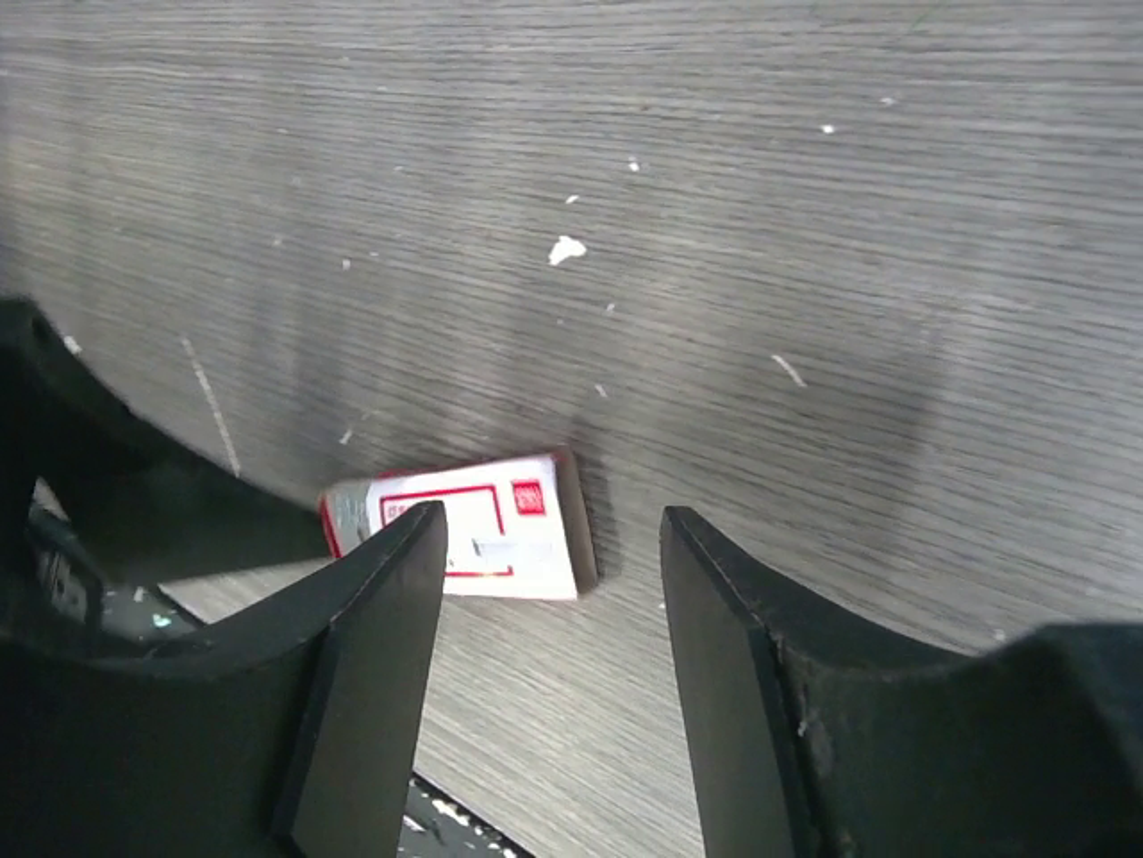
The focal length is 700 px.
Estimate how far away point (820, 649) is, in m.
0.073
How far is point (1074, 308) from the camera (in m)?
0.128
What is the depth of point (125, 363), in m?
0.310
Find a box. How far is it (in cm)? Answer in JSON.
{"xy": [518, 510], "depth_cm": 19.1}
